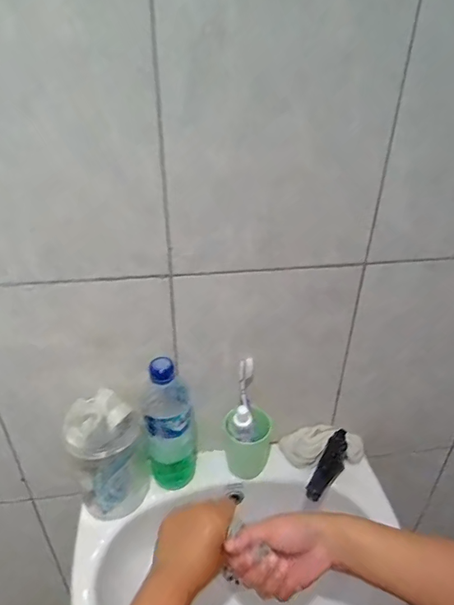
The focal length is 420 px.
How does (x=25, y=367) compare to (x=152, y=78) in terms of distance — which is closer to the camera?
(x=152, y=78)

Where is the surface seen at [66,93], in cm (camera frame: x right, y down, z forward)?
(-15.1, -19.8, 39.4)

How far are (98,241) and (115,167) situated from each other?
0.087 metres

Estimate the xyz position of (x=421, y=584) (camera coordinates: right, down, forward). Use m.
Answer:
(0.184, 0.267, 0.393)

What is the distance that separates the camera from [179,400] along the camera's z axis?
58.8 cm

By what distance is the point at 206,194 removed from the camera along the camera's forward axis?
45.3 centimetres

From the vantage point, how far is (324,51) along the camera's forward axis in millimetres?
397

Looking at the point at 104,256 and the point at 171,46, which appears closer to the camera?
the point at 171,46

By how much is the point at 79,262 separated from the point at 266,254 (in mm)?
219

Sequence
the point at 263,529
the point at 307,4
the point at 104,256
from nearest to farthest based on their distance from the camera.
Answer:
the point at 307,4 < the point at 263,529 < the point at 104,256

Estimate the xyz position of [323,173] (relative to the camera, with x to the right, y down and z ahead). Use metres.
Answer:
(0.107, -0.143, 0.460)

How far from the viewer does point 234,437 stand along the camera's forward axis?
0.584m

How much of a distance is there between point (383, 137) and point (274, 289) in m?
0.214

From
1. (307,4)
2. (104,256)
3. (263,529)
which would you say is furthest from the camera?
(104,256)

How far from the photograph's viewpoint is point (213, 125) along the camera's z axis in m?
0.414

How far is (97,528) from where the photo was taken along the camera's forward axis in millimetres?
570

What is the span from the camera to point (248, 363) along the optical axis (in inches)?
22.48

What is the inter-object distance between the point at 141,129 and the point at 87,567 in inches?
20.91

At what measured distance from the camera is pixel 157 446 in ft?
1.819

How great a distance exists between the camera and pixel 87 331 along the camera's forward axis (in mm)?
524

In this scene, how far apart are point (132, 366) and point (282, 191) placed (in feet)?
0.956

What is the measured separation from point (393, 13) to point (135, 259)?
1.186ft
